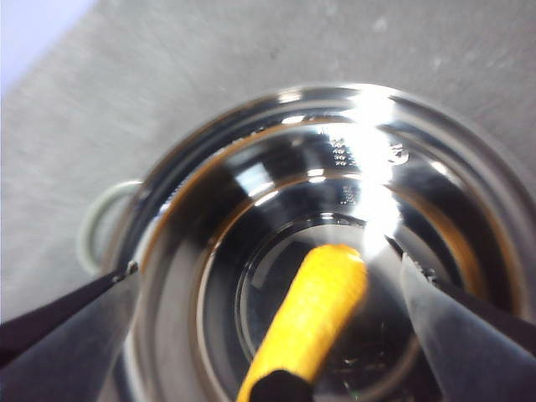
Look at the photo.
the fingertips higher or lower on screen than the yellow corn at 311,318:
higher
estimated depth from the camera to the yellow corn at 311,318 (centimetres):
22
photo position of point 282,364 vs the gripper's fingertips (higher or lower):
lower
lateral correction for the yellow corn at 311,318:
right
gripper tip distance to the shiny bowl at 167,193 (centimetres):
13
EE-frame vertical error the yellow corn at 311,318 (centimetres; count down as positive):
+7
